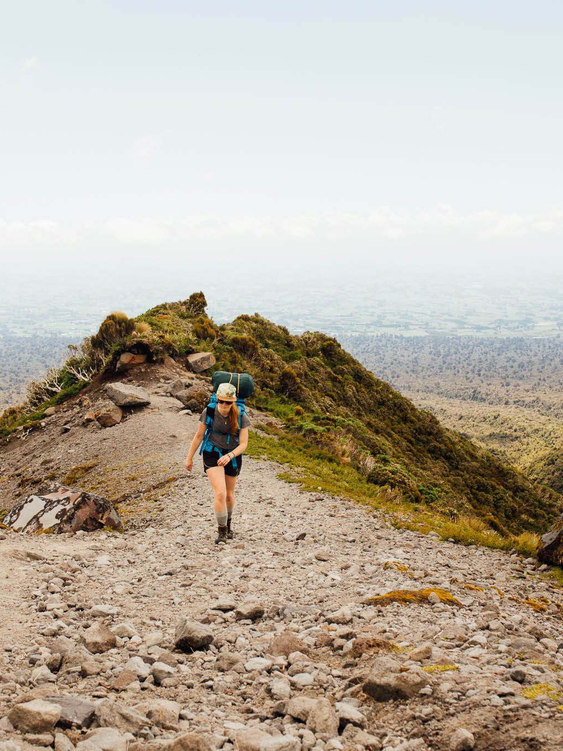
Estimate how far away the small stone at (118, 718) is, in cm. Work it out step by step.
Opposite edges: (94, 710), (150, 723)
True size ≈ 41.1 cm
Apparent size = √((150 - 94)² + (723 - 710)²) = 57 px
Focal length ≈ 540 px
Depth = focal length × true size / apparent size = 540 × 41.1 / 57 = 389.4 cm
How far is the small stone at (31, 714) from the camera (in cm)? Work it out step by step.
Opposite edges: (8, 714), (59, 718)
True size ≈ 36.2 cm
Apparent size = √((59 - 8)² + (718 - 714)²) = 51 px
Depth = focal length × true size / apparent size = 540 × 36.2 / 51 = 383.3 cm
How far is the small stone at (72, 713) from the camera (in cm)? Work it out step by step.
Opposite edges: (43, 699), (93, 703)
True size ≈ 36.6 cm
Apparent size = √((93 - 43)² + (703 - 699)²) = 50 px
Depth = focal length × true size / apparent size = 540 × 36.6 / 50 = 395.3 cm
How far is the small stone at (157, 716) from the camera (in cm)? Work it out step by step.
Opposite edges: (133, 708), (180, 713)
True size ≈ 34.9 cm
Apparent size = √((180 - 133)² + (713 - 708)²) = 47 px
Depth = focal length × true size / apparent size = 540 × 34.9 / 47 = 401.0 cm
